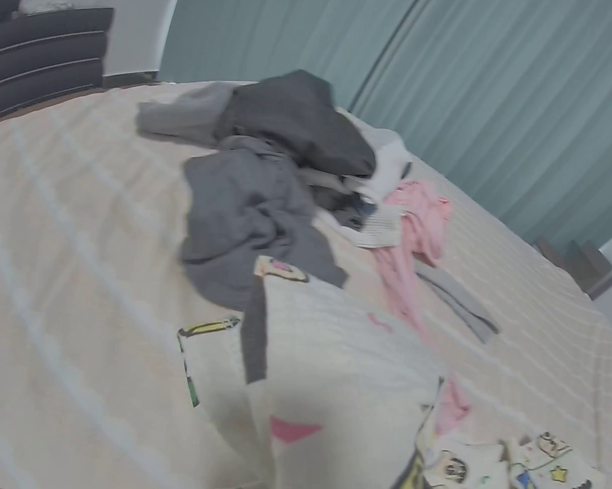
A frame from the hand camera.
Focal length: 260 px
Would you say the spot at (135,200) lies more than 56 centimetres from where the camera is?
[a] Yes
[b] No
[b]
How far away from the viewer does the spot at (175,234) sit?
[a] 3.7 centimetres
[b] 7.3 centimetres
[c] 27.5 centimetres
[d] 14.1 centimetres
[c]
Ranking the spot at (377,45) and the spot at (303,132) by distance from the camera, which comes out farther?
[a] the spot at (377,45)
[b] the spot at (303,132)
[a]
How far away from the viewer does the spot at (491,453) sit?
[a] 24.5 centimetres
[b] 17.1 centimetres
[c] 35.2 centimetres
[b]
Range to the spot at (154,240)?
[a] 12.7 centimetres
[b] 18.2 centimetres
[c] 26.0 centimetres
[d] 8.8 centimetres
[c]
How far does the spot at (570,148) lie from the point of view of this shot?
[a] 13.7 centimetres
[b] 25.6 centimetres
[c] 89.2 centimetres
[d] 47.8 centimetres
[c]
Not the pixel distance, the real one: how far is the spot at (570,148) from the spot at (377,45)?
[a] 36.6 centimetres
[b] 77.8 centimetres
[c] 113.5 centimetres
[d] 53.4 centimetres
[c]
